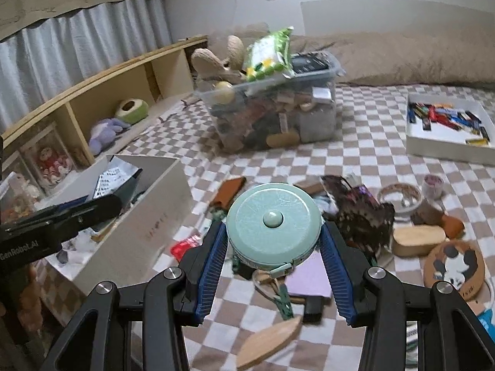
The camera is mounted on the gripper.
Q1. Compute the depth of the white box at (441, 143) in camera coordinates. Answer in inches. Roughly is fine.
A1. 16 inches

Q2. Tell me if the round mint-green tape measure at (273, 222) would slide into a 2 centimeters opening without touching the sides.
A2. no

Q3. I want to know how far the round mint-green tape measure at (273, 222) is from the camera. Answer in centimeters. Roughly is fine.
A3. 11 centimeters

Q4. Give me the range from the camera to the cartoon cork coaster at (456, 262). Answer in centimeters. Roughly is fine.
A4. 22 centimeters

